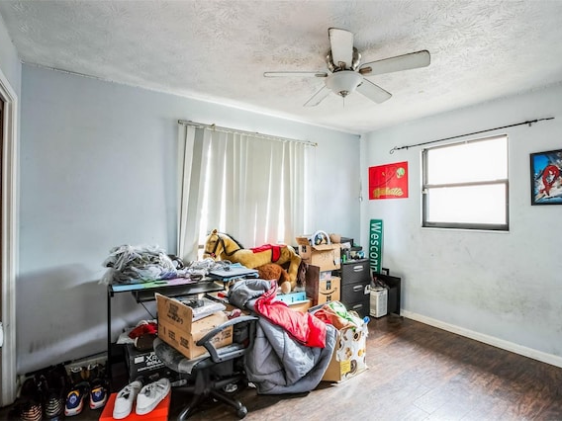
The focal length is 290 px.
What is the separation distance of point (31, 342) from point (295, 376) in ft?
6.49

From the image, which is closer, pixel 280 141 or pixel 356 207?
pixel 280 141

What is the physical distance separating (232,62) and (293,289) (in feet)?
7.10

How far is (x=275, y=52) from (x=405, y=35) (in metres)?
0.83

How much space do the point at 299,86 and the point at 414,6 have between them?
3.82 feet

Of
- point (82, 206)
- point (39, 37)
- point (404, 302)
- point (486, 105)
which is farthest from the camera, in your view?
point (404, 302)

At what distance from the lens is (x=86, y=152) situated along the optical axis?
2425 mm

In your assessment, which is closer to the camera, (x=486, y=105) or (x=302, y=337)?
(x=302, y=337)

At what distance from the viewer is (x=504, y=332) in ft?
9.08

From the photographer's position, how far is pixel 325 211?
3.86 m

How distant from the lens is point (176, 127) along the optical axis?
2803 mm

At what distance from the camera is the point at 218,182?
9.74ft

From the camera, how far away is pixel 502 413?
1866 millimetres

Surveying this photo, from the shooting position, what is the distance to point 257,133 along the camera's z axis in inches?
126

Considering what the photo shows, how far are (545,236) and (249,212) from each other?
273cm

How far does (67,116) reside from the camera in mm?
2362

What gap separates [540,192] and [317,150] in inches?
89.6

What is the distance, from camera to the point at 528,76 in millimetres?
2339

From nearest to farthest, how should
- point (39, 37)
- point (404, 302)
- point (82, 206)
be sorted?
point (39, 37) → point (82, 206) → point (404, 302)

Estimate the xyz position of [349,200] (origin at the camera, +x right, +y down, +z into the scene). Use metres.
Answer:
(0.96, -0.14, 4.09)

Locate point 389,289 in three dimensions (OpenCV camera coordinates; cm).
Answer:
(134, 97, 360)

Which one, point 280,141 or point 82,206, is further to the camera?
point 280,141

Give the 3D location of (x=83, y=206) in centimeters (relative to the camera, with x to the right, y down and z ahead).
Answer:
(-159, -4, 241)
